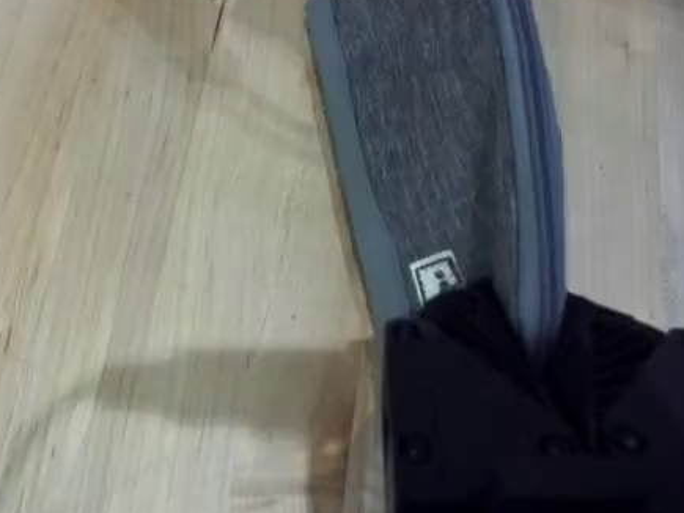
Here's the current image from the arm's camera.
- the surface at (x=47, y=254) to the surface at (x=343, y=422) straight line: 14.6 centimetres.
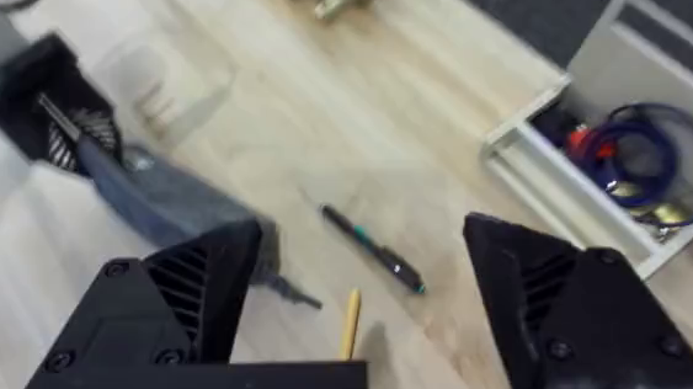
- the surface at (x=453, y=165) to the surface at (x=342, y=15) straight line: 25.5 centimetres.
